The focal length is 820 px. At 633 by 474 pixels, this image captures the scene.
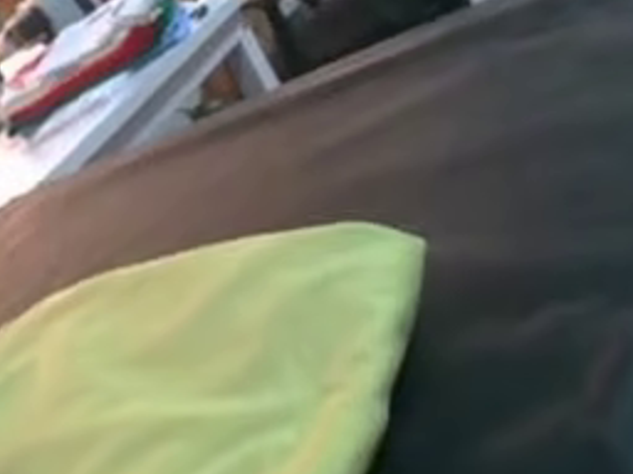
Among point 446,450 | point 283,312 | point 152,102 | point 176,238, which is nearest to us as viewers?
point 446,450

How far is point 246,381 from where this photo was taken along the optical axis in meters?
0.290

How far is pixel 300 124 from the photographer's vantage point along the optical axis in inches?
20.94

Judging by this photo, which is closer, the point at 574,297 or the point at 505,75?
the point at 574,297

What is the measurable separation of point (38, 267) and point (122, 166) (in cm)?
13.1

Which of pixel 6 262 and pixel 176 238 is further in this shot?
pixel 6 262

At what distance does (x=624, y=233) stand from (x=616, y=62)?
0.439 ft

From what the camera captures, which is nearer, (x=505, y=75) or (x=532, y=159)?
(x=532, y=159)

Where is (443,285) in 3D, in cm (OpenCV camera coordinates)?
(4.7, 1.9, 31.2)

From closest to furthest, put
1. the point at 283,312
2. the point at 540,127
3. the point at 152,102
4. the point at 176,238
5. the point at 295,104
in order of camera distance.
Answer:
the point at 283,312
the point at 540,127
the point at 176,238
the point at 295,104
the point at 152,102

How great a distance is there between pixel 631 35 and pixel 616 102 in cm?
6.3

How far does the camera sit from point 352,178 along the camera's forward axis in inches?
16.87

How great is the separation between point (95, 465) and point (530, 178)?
0.207m

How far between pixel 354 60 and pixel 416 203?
0.243 m

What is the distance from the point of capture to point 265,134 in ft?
1.810

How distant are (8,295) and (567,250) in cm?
39.9

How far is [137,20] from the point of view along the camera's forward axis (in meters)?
1.082

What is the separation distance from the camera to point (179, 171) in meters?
0.580

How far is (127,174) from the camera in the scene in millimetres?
639

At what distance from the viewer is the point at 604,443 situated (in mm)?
217

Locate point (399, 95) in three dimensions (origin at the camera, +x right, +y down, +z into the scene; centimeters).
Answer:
(4.6, -8.0, 48.8)

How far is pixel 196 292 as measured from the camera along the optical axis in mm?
332

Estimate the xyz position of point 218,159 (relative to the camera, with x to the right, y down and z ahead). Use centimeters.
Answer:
(-6.7, -5.2, 55.6)
